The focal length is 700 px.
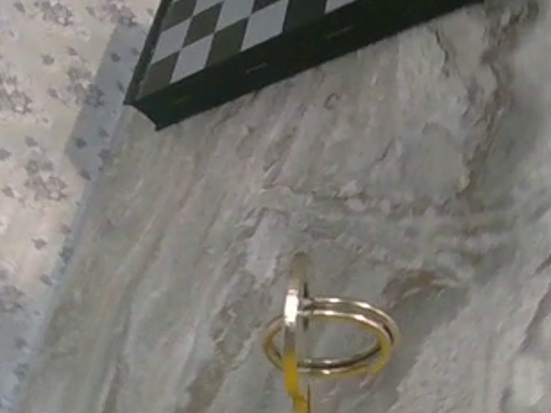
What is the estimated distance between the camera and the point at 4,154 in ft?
2.104

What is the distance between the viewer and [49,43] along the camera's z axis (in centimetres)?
70.5

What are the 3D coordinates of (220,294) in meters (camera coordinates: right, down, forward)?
(-0.037, 0.059, 0.473)

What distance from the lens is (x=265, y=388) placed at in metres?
0.404

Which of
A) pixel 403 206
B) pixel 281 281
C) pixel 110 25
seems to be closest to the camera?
pixel 403 206

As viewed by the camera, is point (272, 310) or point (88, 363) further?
point (88, 363)

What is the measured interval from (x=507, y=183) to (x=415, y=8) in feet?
0.529

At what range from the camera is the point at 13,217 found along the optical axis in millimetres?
636

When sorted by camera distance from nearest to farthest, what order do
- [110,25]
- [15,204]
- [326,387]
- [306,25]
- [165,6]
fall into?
1. [326,387]
2. [306,25]
3. [15,204]
4. [165,6]
5. [110,25]

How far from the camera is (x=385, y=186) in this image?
1.402 ft

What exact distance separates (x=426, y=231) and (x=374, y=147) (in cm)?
8.4

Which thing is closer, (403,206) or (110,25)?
(403,206)

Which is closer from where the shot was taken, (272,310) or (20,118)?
(272,310)

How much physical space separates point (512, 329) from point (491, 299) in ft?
0.066

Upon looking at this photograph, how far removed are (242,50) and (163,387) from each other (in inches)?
10.07

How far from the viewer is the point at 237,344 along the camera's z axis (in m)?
0.437

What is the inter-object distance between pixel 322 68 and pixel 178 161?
150mm

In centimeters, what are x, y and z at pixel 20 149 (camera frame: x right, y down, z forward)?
(-23.6, -5.3, 65.6)

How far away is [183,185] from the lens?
0.574m

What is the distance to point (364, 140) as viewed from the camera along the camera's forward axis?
46.2cm

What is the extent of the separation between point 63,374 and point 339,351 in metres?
0.258

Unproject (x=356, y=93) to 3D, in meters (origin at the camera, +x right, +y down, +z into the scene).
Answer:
(0.057, -0.078, 0.491)

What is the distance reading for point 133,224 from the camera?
1.942 ft
